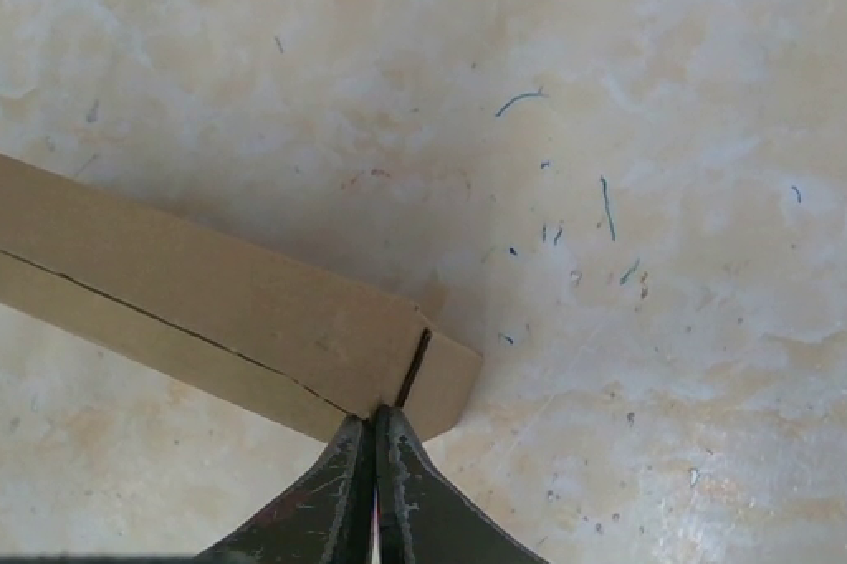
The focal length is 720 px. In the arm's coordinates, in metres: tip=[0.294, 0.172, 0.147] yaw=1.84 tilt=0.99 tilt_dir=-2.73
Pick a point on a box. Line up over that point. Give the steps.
Box: at (290, 339)
Where the gripper would land: (448, 412)
Error right in the image ~ -0.018 m
Error up in the image ~ 0.017 m
Image right, in the arm's axes = (cos(yaw), sin(yaw)) = (cos(1.84), sin(1.84)) = (-0.266, 0.964)
Image up, in the arm's axes = (-sin(yaw), cos(yaw)) = (-0.964, -0.266)
Move = error right * image right + error up * image up = -0.018 * (-0.266, 0.964) + 0.017 * (-0.964, -0.266) = (-0.012, -0.022) m
Target = tip + move = (0.294, 0.172) + (-0.012, -0.022) = (0.282, 0.150) m
Length of the move = sqrt((-0.012)**2 + (-0.022)**2) = 0.025 m
Already lined up (within 0.02 m)? 0.025 >= 0.02, so no
